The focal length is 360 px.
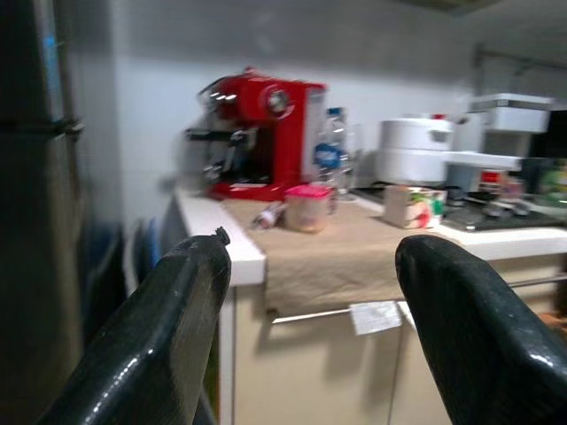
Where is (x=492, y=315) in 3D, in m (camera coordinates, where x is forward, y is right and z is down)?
(0.062, 0.035, 0.018)

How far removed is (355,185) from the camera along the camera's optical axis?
117.1 centimetres

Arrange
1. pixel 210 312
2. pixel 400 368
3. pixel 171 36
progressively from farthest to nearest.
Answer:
pixel 171 36 > pixel 400 368 > pixel 210 312

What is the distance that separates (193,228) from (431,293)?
1.800 feet

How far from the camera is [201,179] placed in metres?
0.981

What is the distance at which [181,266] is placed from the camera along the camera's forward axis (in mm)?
76

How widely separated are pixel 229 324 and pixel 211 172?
41.4 centimetres

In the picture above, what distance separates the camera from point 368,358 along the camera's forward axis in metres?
0.607

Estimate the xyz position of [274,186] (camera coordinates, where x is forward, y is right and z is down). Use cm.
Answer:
(83.5, -2.9, -6.1)

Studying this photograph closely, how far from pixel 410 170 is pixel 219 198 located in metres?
0.495

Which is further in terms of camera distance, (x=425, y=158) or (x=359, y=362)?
(x=425, y=158)

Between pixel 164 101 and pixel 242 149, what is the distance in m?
0.229

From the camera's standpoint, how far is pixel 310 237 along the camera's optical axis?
0.573 metres

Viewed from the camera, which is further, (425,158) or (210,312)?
(425,158)

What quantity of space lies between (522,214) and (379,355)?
44.9cm

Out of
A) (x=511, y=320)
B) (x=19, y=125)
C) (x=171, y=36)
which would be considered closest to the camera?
(x=511, y=320)

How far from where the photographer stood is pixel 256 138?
87.2cm

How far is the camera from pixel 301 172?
853 millimetres

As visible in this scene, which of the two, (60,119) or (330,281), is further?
(330,281)

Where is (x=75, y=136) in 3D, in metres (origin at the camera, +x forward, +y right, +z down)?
(0.376, -0.221, -0.080)

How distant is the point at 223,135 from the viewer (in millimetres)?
848

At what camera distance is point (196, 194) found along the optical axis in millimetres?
885
